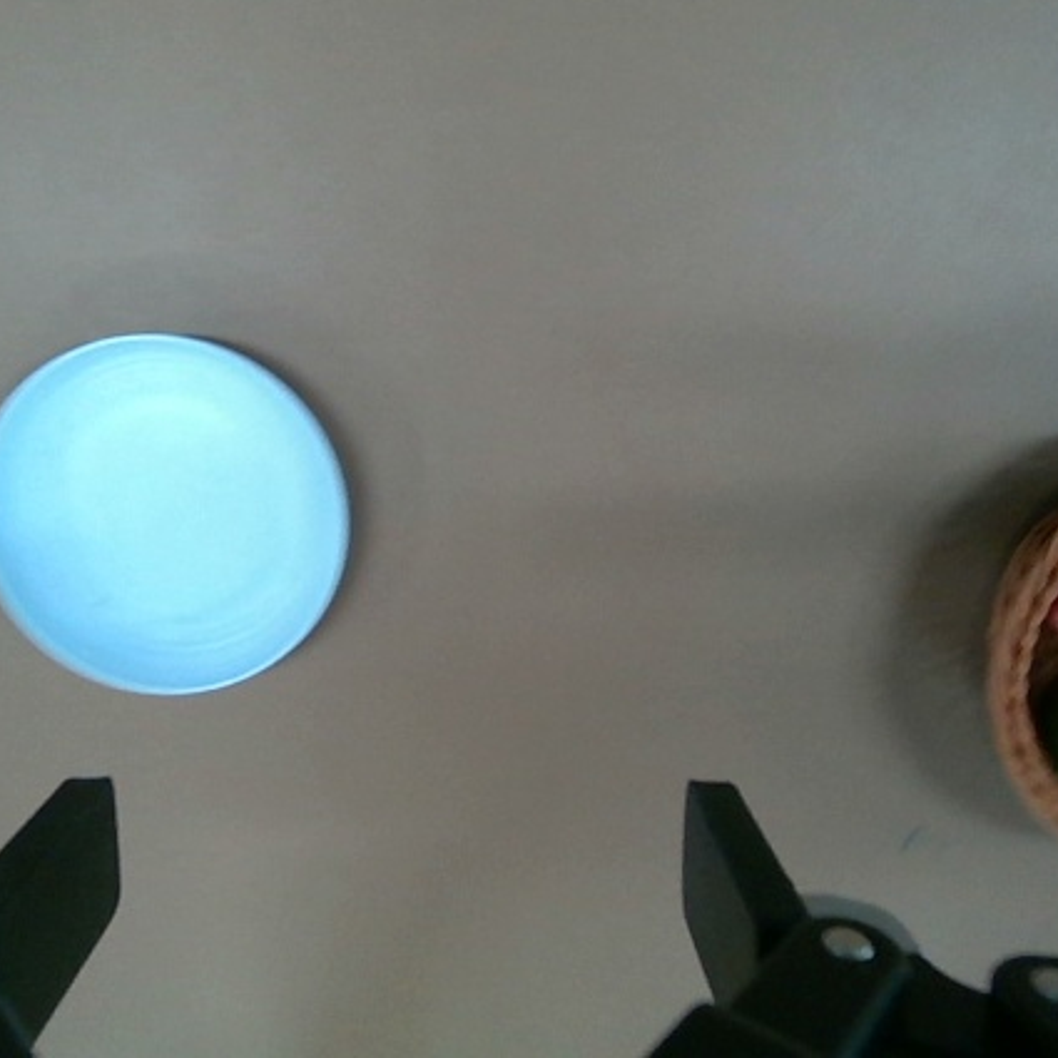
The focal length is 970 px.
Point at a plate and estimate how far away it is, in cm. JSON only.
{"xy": [158, 484], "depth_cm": 53.3}
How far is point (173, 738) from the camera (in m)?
0.569
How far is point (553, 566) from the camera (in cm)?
54.5
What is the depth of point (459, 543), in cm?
54.2
